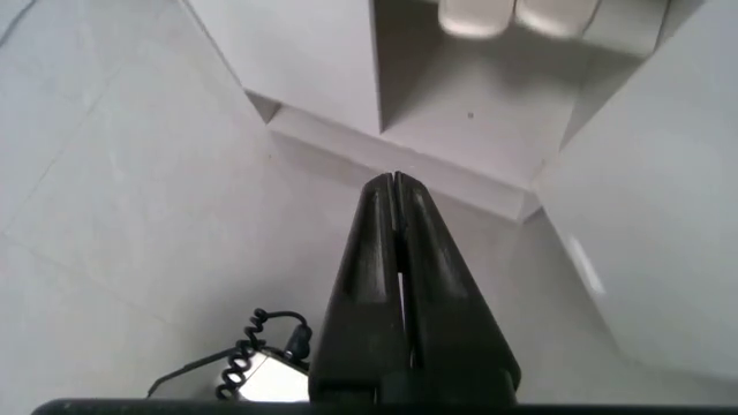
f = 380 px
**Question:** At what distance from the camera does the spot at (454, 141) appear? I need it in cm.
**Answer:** 56.2 centimeters

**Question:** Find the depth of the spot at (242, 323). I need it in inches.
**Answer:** 24.4 inches

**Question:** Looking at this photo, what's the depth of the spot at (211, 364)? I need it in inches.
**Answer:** 23.5 inches

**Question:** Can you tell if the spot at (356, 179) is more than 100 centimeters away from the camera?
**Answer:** no

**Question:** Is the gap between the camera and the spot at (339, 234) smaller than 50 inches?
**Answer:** yes

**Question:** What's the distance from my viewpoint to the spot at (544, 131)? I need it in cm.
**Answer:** 53.9 centimeters

